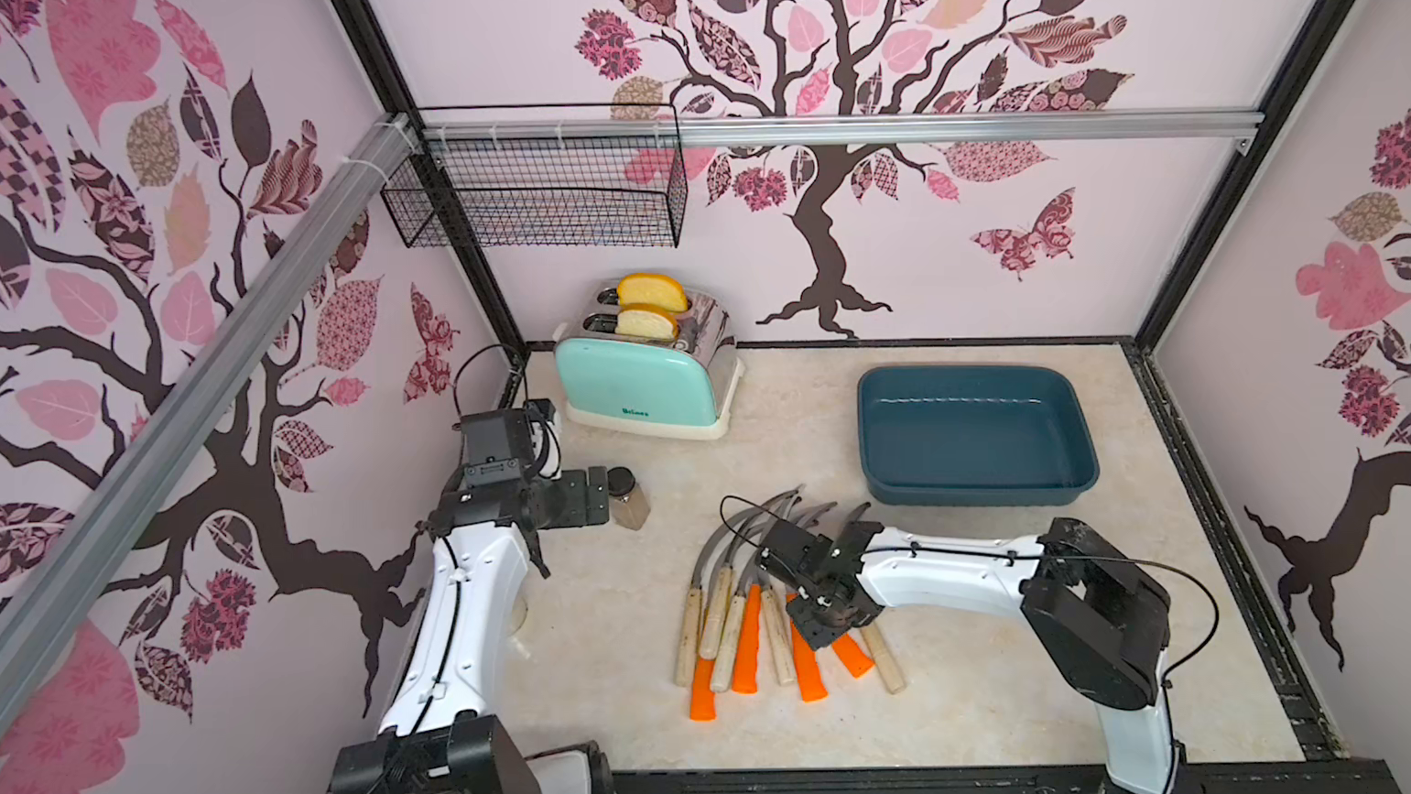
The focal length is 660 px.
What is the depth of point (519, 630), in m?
0.904
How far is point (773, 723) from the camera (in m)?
0.823
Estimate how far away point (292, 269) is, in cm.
69.6
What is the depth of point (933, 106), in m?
0.948
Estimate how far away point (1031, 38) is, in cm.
87.5
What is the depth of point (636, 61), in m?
0.889
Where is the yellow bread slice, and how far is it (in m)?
(654, 290), 1.027 m
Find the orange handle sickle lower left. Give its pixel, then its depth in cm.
(703, 691), 83.5 cm
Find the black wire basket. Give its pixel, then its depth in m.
(452, 194), 0.994 m
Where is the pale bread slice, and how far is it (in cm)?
(634, 321), 100.4 cm
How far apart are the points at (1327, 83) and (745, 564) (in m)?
1.011
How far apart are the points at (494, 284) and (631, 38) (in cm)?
50.2
